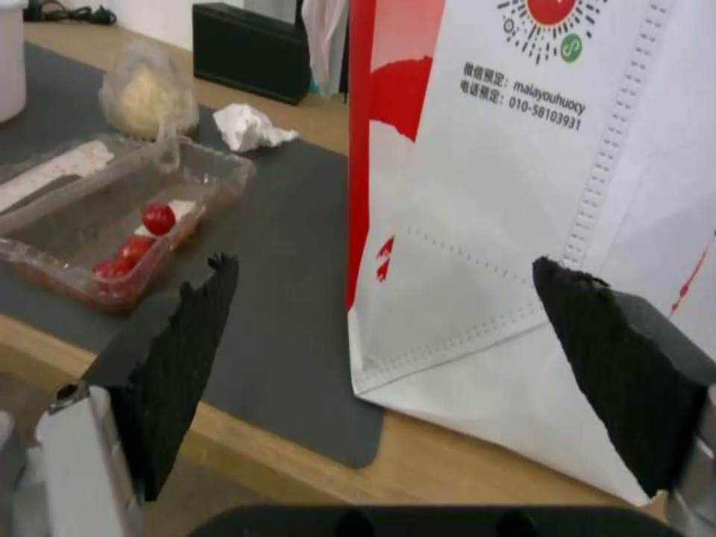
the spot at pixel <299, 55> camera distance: 66.1 cm
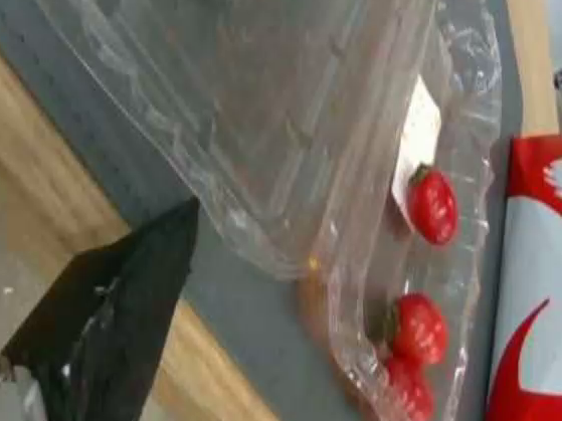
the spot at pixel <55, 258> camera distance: 10.9 cm
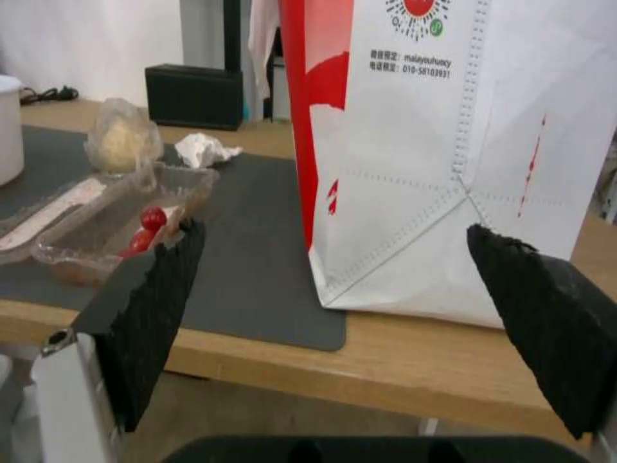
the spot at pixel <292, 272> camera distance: 33.2 cm
